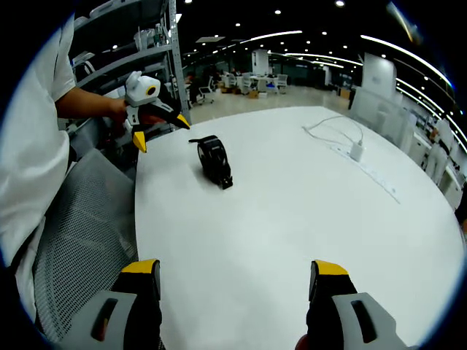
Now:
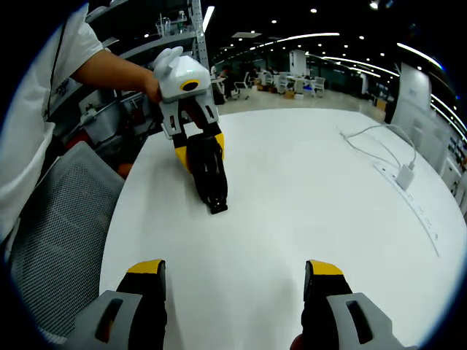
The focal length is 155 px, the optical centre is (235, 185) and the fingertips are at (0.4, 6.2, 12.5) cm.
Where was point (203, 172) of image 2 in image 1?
[216, 160]
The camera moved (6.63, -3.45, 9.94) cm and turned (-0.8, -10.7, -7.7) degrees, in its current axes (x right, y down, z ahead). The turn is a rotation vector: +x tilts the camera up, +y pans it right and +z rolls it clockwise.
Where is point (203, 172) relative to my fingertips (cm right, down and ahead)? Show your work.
Match in image 1: (216, 160)
Lens distortion: small
With the camera's turn undone = (216, 160) rotated by (0.8, 10.7, 7.7) degrees = (249, 157)
Disparity in x = 249 - 203 = 46 px
Pixels from centre = 249 - 235 = 14 px
Depth = (focal length * move right - pixels from centre * move ahead) / disparity = (155 * 6.63 - 14 * 9.94) / 46 = (1027.65 - 139.16) / 46 = 888.49 / 46 = 19.3 cm
Right of the camera = (x - centre x) * depth / focal length = (203 - 235) * 19.3 / 155 = -4.0 cm
Down from the camera = (y - centre y) * depth / focal length = (172 - 185) * 19.3 / 155 = -1.6 cm
Offset = (right, down, depth) - fingertips = (-4.0, -1.6, 19.3) - (0.4, 6.2, 12.5) = (-4.4, -7.8, 6.8) cm
Would closing now pinch that exact spot? no
